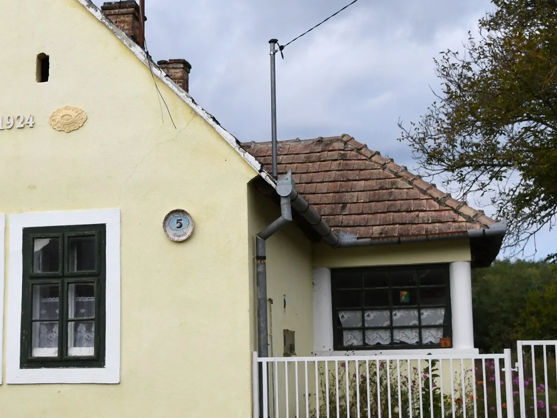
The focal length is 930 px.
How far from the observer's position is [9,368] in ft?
34.9

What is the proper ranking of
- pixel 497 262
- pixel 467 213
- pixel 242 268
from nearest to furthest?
1. pixel 242 268
2. pixel 467 213
3. pixel 497 262

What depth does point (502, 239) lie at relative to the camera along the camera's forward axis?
13.1 m

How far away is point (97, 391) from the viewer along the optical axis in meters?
10.4

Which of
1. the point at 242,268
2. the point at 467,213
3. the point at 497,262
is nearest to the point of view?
the point at 242,268

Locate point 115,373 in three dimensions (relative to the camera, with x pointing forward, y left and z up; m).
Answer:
(10.40, 1.84, -1.86)

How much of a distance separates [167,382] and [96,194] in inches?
92.7

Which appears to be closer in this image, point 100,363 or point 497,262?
point 100,363

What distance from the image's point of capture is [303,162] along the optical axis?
1480 centimetres

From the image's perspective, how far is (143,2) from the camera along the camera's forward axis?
50.9 ft

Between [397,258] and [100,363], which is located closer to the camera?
[100,363]

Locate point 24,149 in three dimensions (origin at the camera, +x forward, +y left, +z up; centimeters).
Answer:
(1108, 308, 72)

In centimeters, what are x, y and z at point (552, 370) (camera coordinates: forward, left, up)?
(1029, -295, -174)

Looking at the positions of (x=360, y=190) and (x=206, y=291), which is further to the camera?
(x=360, y=190)

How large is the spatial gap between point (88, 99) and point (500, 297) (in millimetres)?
45596

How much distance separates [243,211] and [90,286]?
6.69 ft

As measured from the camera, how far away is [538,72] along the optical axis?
1734 centimetres

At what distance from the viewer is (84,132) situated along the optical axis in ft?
36.0

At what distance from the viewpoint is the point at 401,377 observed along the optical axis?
1049 centimetres

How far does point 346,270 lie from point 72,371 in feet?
15.3

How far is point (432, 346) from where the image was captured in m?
13.0

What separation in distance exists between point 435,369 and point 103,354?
3.69 m

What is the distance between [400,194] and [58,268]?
208 inches
